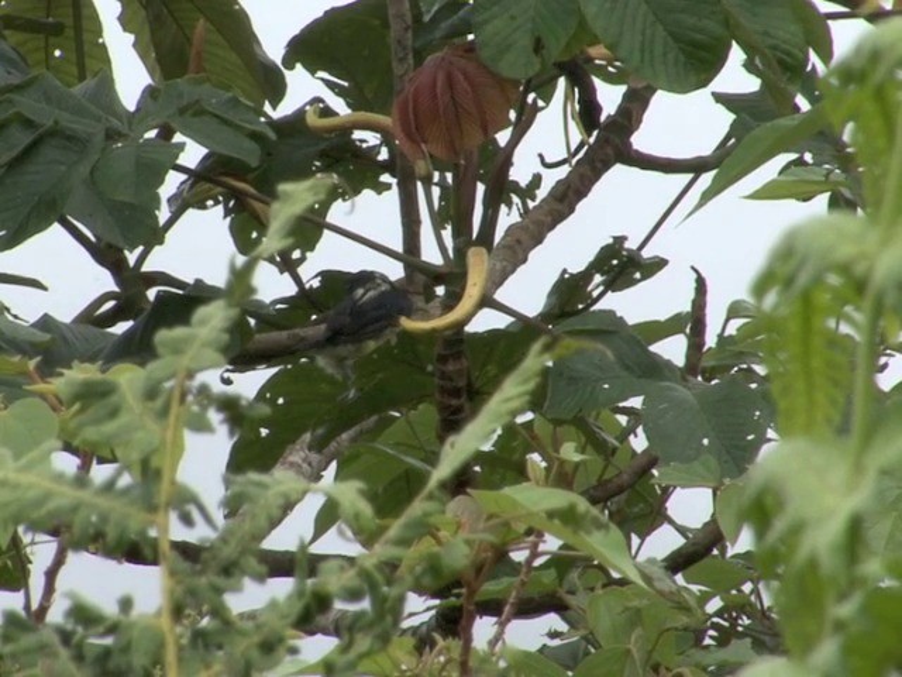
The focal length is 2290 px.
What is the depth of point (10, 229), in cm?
188.0
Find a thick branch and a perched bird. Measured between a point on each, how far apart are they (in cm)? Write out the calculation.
Thick branch: pixel (570, 186), depth ≈ 228.4 cm
Perched bird: pixel (336, 329), depth ≈ 218.0 cm
Offset in the image plane ≈ 26.9 cm
Depth offset = 228.4 - 218.0 = 10.4 cm
Distance = sqrt(offset in the image plane^2 + depth offset^2) = sqrt(26.9^2 + 10.4^2) = 28.8 cm
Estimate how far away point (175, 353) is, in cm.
101.3
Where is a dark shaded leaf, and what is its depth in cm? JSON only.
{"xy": [602, 367], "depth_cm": 197.2}
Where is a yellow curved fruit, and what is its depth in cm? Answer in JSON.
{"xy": [465, 301], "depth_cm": 172.3}
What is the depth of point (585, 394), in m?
1.951
